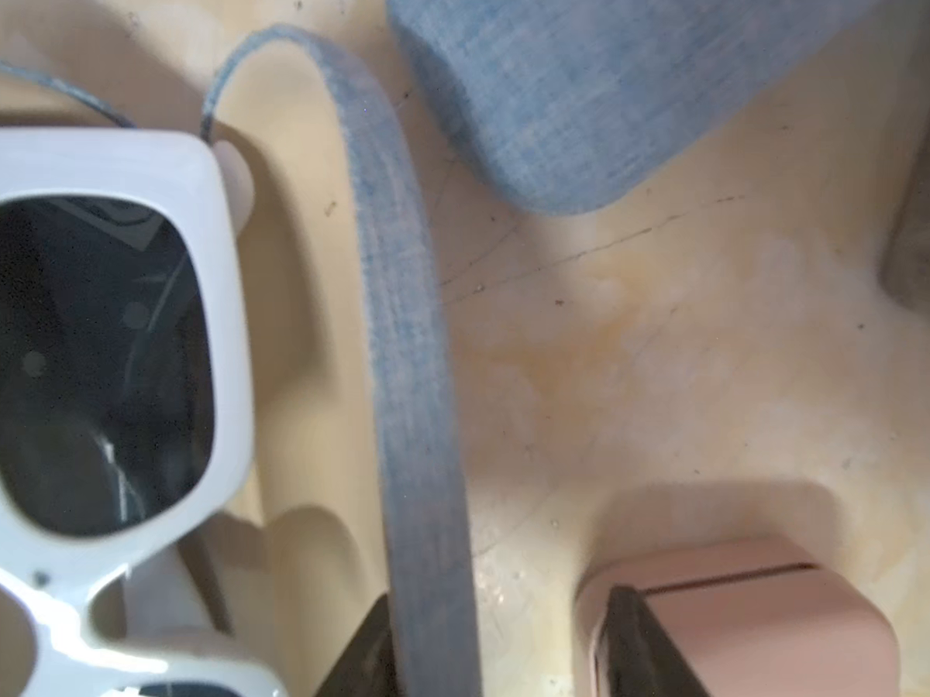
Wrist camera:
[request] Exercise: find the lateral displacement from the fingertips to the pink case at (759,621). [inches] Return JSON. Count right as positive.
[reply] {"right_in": 2}
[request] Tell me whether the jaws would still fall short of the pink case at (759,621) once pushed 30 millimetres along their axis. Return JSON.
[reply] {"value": false}
